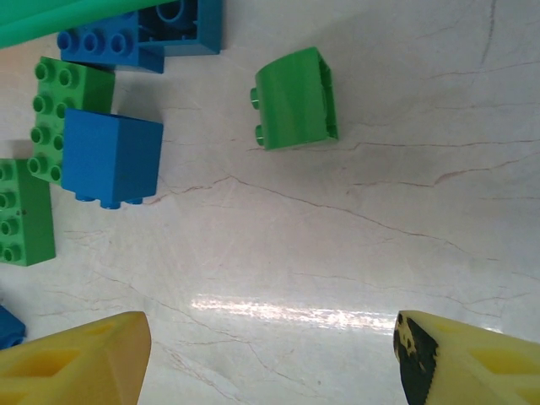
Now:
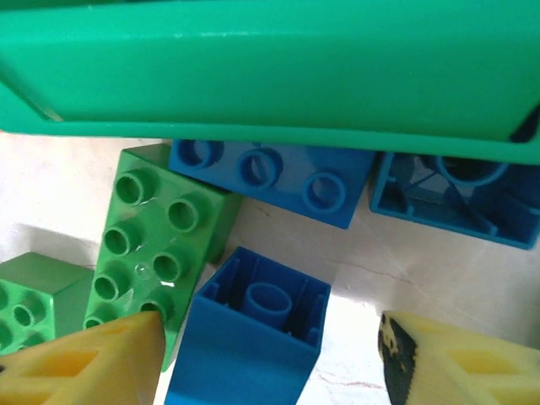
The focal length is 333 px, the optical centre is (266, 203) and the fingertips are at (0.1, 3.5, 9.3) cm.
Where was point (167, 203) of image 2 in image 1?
[58, 73]
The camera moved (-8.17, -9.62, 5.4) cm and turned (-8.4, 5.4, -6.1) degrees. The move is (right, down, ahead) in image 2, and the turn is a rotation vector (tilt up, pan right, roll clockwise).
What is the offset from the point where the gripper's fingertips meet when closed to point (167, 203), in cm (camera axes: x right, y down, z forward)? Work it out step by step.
Match in image 1: (58, 73)
Lens distortion: small
Without the rotation = (58, 73) rotated by (8.4, -5.4, 6.1) degrees = (12, -26)
Disparity in y = -26 - 203 = -229 px
Pixels from centre = -26 - 203 = -229 px
Depth = (focal length * move down - pixels from centre * move ahead) / disparity = (333 * (-9.62) - (-229) * 5.4) / (-229) = (-3203.46 - (-1236.6)) / (-229) = -1966.86 / (-229) = 8.6 cm
Right of the camera = (x - centre x) * depth / focal length = (167 - 266) * 8.6 / 333 = -2.6 cm
Down from the camera = (y - centre y) * depth / focal length = (203 - 203) * 8.6 / 333 = 0.0 cm
Offset = (right, down, depth) - fingertips = (-2.6, 0.0, 8.6) - (0.1, 3.5, 9.3) = (-2.7, -3.5, -0.7) cm
Between the fingers? no
